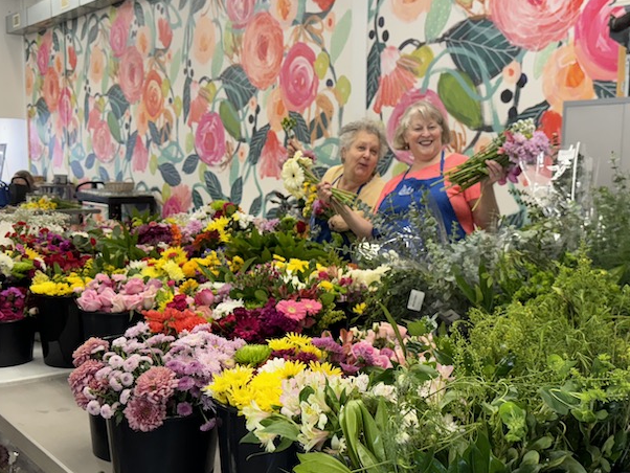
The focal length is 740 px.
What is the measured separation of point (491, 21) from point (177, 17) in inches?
159

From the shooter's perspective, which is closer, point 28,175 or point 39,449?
point 39,449

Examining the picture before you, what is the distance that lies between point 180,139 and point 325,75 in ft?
8.06

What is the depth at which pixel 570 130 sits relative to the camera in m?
3.68

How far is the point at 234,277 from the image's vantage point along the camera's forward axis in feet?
6.05

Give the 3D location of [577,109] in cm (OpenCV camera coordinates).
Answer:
(131, -63, 364)

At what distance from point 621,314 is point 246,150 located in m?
5.66

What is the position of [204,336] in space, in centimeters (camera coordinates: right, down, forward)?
(-19, 17, 126)

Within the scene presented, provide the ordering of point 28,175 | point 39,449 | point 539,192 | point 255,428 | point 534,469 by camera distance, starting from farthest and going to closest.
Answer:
point 28,175 → point 539,192 → point 39,449 → point 255,428 → point 534,469

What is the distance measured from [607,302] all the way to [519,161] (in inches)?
36.5

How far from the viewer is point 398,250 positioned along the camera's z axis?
1.80 metres

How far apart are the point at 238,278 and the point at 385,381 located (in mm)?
803

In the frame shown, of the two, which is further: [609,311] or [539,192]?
[539,192]

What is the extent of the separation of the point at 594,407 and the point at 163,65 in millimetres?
7411

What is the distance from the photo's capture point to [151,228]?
8.65ft

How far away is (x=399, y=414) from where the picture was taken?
2.85 feet

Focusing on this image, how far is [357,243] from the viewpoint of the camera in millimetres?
2037

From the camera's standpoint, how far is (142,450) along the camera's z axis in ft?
3.93

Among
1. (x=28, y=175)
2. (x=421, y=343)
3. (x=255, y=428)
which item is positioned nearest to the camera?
(x=255, y=428)

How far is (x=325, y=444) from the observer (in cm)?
95

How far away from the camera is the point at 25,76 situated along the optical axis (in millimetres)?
11000

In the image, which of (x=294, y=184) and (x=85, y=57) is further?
(x=85, y=57)

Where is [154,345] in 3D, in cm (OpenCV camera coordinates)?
(-28, 19, 127)
